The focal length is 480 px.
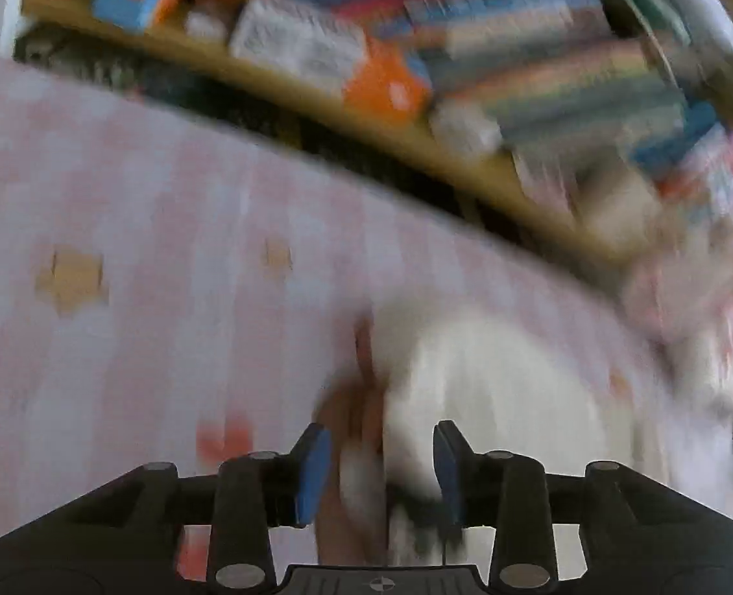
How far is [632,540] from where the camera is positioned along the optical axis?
0.191 feet

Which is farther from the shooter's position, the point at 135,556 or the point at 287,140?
the point at 287,140

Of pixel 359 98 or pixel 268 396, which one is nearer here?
pixel 268 396

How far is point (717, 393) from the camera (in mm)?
407

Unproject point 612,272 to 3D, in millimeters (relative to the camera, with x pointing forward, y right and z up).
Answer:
(457, 257, 27)

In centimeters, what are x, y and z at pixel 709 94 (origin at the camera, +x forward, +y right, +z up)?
(44.3, 42.4, 25.7)

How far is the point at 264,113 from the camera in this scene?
0.35 metres

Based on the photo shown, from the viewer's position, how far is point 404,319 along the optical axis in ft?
0.73

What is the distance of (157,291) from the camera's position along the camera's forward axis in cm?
19.8

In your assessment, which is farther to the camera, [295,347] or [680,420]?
[680,420]

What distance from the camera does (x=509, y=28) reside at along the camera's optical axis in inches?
13.26

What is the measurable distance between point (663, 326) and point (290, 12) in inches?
17.28

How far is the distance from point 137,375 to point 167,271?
56 mm

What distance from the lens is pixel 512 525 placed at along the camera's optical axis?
0.07 meters

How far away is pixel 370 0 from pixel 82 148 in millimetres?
230

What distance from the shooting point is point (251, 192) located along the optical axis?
26.9 centimetres

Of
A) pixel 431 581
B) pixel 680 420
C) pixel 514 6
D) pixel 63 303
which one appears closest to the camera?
pixel 431 581

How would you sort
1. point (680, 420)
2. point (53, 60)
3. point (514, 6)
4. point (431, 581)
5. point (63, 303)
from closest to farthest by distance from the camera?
1. point (431, 581)
2. point (63, 303)
3. point (53, 60)
4. point (514, 6)
5. point (680, 420)

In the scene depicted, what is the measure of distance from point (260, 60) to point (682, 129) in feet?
1.34

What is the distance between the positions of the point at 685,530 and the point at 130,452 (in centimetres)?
16.6

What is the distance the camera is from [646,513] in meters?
0.07

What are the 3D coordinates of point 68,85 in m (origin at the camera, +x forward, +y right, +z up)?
(0.244, -0.194, 0.138)

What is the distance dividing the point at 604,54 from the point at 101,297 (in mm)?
420
